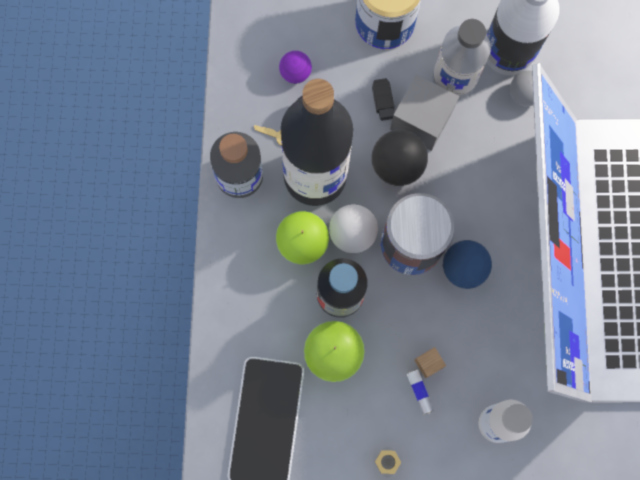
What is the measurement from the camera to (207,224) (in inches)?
53.54

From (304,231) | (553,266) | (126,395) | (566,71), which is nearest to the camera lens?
(553,266)

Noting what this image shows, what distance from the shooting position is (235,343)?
1332 millimetres

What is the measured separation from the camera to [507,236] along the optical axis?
136.2 centimetres

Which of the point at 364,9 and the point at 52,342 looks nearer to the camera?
the point at 364,9

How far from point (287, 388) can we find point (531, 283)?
1.027ft

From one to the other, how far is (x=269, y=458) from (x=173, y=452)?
703 mm

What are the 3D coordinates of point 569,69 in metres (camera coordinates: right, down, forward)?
(0.306, -0.209, 1.405)

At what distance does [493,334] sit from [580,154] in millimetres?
242

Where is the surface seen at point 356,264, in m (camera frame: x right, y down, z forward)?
(0.040, 0.027, 1.265)

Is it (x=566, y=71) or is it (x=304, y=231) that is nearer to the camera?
(x=304, y=231)

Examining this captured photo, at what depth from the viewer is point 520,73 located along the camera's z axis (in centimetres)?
136.9

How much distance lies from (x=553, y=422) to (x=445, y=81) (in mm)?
417

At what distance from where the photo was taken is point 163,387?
1985mm

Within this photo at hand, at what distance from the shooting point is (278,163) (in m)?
1.38

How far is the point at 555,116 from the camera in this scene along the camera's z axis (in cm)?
125.1

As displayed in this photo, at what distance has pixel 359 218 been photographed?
4.288 ft
